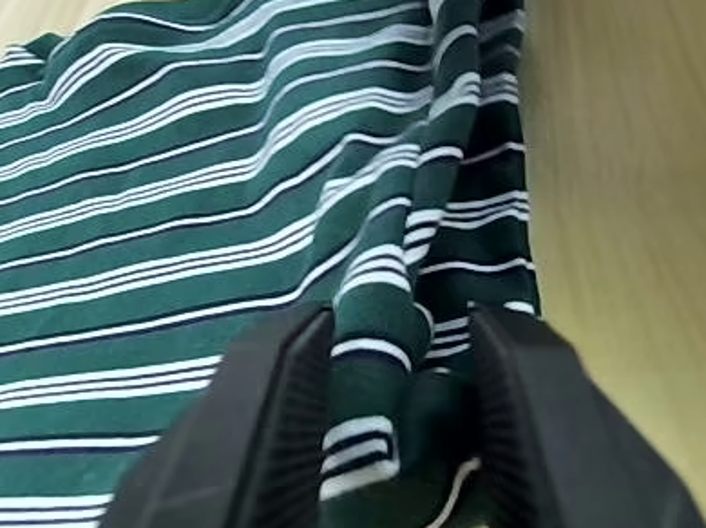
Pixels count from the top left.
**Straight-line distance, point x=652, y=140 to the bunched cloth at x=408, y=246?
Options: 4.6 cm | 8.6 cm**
8.6 cm

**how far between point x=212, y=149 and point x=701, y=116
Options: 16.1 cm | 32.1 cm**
16.1 cm

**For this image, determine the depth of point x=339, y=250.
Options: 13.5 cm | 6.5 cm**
13.5 cm

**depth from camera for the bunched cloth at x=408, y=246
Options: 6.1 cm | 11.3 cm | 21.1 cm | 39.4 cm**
11.3 cm

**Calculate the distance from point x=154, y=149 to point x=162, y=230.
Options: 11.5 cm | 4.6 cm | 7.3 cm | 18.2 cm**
4.6 cm

